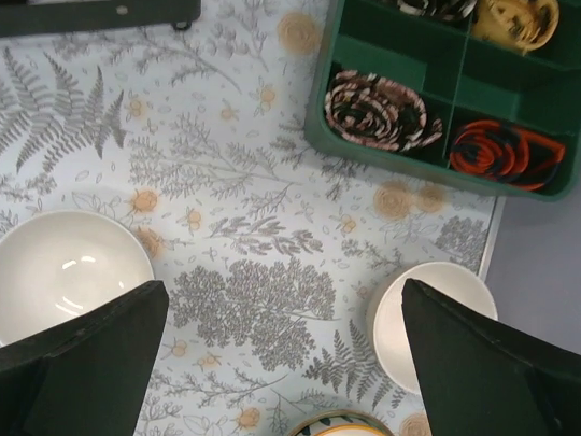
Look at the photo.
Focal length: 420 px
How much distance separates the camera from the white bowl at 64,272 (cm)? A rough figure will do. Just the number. 35
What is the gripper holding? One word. Nothing
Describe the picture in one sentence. A gripper's two dark fingers are above a table with a plant-patterned cover, which holds a white bowl on the left, a white cup or bowl on the right, part of a round patterned dish at the bottom edge, and a green divided tray of coiled bands or cords.
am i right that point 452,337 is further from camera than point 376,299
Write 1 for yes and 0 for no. 0
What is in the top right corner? a green divided tray
